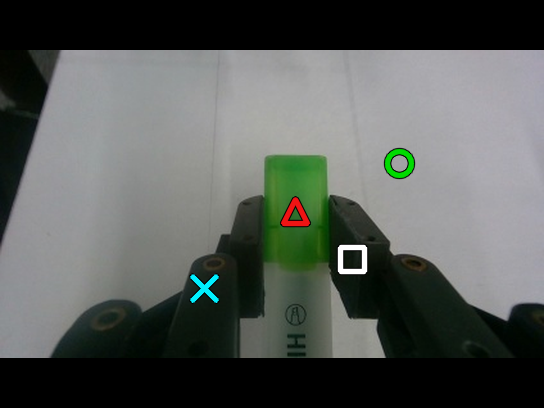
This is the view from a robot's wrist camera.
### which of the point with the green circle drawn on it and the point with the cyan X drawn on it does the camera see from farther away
The point with the green circle drawn on it

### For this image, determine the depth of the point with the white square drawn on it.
~7.4 cm

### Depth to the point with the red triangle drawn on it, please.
~9.0 cm

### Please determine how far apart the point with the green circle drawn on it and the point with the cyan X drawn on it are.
~15.9 cm

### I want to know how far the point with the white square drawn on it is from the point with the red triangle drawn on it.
~2.5 cm

